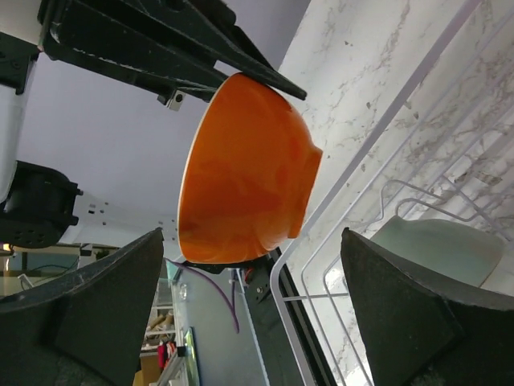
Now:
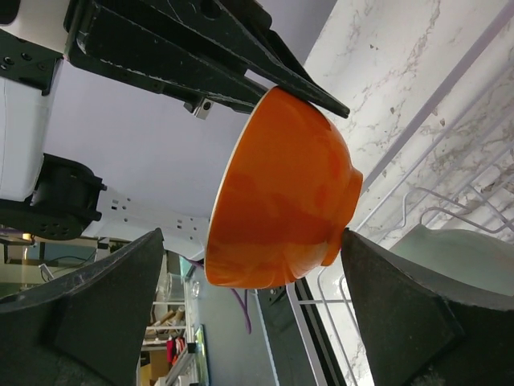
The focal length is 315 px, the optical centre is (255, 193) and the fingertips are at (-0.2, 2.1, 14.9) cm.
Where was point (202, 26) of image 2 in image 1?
[168, 17]
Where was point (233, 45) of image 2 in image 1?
[197, 35]
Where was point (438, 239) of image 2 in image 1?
[414, 229]
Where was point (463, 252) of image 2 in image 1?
[438, 241]
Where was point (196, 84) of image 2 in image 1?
[164, 71]
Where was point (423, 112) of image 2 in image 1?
[395, 105]
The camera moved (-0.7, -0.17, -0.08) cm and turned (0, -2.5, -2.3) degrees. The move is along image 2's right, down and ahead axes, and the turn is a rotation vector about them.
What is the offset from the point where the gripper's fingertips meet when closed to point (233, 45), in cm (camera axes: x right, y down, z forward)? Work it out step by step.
Same point in image 1: (197, 35)
Lens distortion: small
Corrected for the turn = (197, 35) rotated by (0, 2.5, 2.3) degrees = (217, 34)
Shift in x = 217 - 233 = -16 px
Pixels from centre = 217 - 255 = -38 px
Depth = (focal length · move right - pixels from centre · move ahead) / shift = (315 · (-0.7) - (-38) · (-0.08)) / (-16) = (-220.5 - 3.04) / (-16) = -223.54 / (-16) = 14.0 cm
Right of the camera = (x - centre x) · depth / focal length = (233 - 255) · 14.0 / 315 = -1.0 cm
Down from the camera = (y - centre y) · depth / focal length = (45 - 193) · 14.0 / 315 = -6.6 cm
Offset = (right, down, depth) - fingertips = (-1.0, -6.6, 14.0) - (-0.2, 2.1, 14.9) = (-0.8, -8.7, -0.9) cm
Would the fingertips close on that exact spot? no
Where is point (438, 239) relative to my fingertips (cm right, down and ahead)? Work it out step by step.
Same point in image 1: (414, 229)
Lens distortion: small
Corrected for the turn = (414, 229) rotated by (0, 2.5, 2.3) degrees = (430, 237)
Shift in x = 430 - 438 = -8 px, too small to triangulate
Estimated depth ≈ 22.2 cm
Right of the camera = (x - centre x) · depth / focal length = (438 - 255) · 22.2 / 315 = 12.9 cm
Down from the camera = (y - centre y) · depth / focal length = (239 - 193) · 22.2 / 315 = 3.2 cm
Offset = (right, down, depth) - fingertips = (12.9, 3.2, 22.2) - (-0.2, 2.1, 14.9) = (13.1, 1.1, 7.3) cm
Would the fingertips close on that exact spot? no
